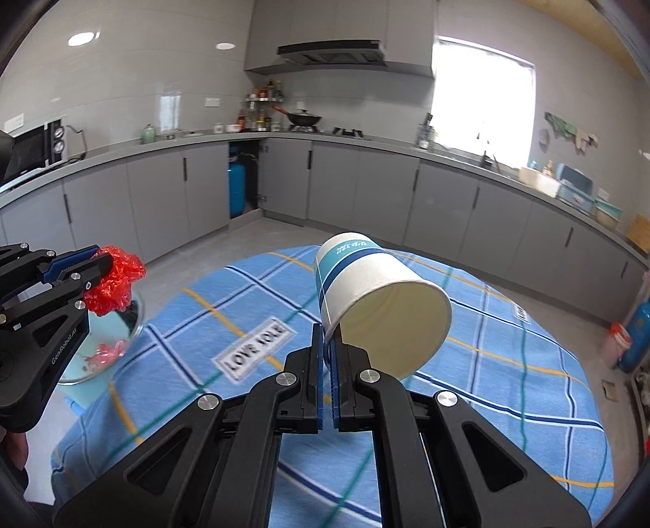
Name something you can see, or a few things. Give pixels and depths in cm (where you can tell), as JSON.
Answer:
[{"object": "blue cylinder", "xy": [638, 333]}, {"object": "blue checked cloth", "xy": [474, 386], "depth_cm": 21.9}, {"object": "shiny round lid", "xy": [136, 321]}]

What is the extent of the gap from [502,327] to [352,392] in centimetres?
34.4

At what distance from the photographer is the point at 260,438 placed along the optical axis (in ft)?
0.169

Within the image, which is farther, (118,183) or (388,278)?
(118,183)

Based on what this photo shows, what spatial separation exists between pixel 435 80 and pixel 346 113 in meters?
0.900

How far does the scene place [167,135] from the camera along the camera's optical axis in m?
1.480

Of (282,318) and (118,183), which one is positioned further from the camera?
(118,183)

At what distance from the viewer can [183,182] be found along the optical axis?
4.382ft

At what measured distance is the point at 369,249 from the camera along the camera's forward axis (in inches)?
5.44

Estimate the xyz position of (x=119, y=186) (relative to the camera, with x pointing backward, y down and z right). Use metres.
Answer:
(-0.937, -0.414, -1.053)

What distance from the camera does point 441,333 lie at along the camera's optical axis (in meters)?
0.124

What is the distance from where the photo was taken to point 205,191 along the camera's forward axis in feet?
5.019

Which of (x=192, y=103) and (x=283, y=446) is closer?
(x=283, y=446)

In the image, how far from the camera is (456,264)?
1.661 meters

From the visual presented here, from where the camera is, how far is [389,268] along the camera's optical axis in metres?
0.114

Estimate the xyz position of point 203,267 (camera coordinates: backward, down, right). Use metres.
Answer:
(-1.447, 0.007, -0.741)

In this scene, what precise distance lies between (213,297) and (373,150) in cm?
160.7

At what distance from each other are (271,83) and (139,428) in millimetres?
2851
